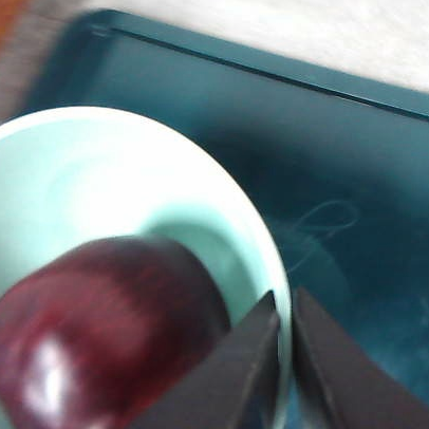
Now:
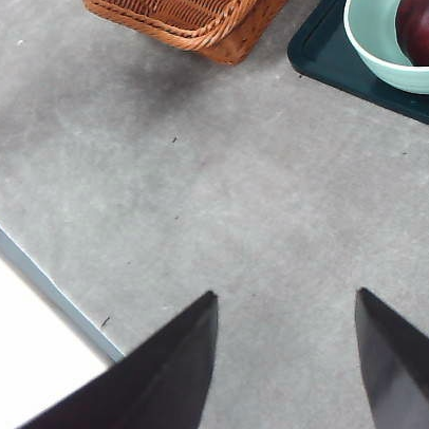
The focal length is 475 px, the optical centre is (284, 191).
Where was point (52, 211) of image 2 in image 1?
out of view
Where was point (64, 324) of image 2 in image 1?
out of view
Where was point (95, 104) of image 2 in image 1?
out of view
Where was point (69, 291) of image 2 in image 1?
out of view
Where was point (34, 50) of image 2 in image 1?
out of view
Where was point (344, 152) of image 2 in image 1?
out of view
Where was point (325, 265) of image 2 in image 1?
out of view
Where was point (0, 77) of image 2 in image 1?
out of view
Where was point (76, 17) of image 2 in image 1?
out of view
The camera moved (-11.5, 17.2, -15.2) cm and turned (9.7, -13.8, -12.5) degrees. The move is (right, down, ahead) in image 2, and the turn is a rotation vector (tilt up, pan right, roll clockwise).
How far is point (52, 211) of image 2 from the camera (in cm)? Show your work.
Match in image 1: out of view, so can't triangulate
Depth by eye ≈ 42.6 cm
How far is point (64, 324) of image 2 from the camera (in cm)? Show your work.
Match in image 1: out of view, so can't triangulate
Depth by eye ≈ 36.9 cm
